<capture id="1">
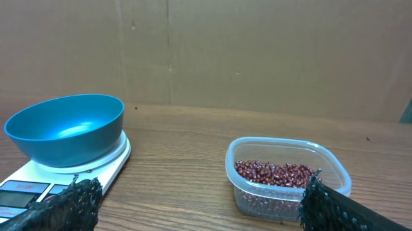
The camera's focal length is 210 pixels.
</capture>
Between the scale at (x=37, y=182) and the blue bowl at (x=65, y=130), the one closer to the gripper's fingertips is the scale.
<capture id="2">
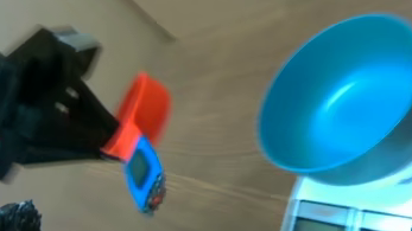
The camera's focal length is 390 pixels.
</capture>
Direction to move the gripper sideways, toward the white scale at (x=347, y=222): right.
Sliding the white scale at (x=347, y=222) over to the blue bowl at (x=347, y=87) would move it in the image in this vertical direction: up.
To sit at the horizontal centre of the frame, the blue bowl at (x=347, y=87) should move left.
